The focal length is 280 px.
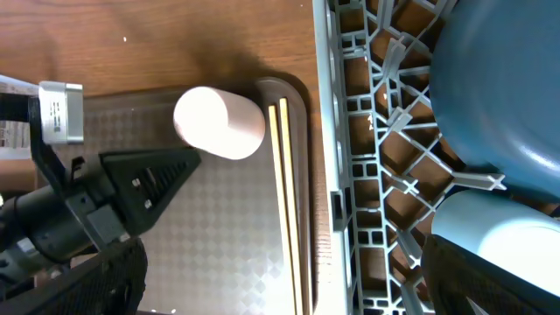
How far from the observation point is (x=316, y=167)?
1.019 feet

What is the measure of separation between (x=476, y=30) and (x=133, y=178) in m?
0.27

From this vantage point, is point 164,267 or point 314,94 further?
point 164,267

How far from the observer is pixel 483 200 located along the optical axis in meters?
0.21

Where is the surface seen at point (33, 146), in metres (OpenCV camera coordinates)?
(-0.159, -0.006, 0.184)

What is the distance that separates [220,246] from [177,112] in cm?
16.9

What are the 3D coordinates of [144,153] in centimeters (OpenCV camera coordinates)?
(-11.1, -0.2, 23.8)

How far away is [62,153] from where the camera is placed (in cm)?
42.0

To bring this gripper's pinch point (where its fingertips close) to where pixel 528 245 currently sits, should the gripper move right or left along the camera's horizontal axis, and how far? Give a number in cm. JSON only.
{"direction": "right", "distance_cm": 14.6}

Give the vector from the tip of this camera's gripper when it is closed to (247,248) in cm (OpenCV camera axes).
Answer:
(-3.5, 7.2, 23.6)

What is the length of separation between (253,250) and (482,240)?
0.23 m

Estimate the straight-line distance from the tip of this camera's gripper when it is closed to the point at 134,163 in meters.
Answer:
0.17

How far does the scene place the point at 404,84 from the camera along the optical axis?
0.893 ft

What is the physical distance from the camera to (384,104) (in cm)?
28.7

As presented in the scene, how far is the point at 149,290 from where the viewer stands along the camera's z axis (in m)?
0.37

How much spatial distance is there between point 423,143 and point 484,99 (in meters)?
0.10

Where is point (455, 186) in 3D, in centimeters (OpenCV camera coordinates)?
(16.8, 2.9, 26.6)

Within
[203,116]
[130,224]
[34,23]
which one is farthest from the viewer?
[34,23]

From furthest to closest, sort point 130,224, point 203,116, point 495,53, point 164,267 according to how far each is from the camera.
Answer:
point 164,267 > point 203,116 > point 130,224 > point 495,53

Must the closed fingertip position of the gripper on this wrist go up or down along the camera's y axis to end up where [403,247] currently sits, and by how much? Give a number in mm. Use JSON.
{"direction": "down", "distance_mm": 38}

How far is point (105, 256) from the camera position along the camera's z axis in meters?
0.08

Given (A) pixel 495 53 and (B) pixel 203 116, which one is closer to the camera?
(A) pixel 495 53

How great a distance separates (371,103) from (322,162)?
0.08 meters

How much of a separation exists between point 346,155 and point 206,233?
0.19 meters

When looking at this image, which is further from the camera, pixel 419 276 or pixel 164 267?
pixel 164 267

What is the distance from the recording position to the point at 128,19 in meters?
0.40

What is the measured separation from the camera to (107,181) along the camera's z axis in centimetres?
20.4
